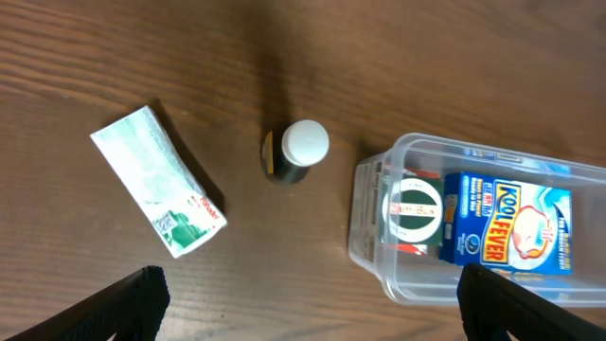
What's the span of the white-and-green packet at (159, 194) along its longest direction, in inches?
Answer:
4.7 inches.
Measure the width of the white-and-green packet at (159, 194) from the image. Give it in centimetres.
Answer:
4.7 centimetres.
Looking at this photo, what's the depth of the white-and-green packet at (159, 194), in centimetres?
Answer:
24.7 centimetres.
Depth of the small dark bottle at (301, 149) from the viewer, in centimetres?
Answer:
20.0 centimetres.
